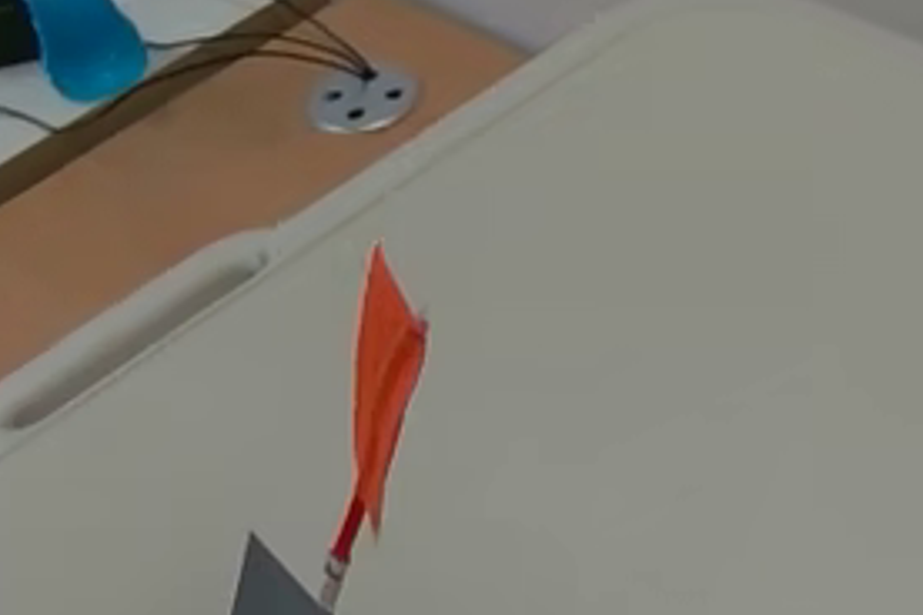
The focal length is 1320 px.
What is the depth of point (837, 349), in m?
0.39
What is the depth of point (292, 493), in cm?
37.8
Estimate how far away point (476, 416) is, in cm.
38.8
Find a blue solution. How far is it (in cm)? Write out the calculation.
Position in the image: (98, 58)
Endpoints: (42, 47), (119, 8)
Size in the image = sqrt((119 - 42)**2 + (47 - 8)**2) = 86 px
True size ~ 6.0 cm
Distance = focal length * true size / size in the image = 1320 * 6.0 / 86 = 92.1 cm
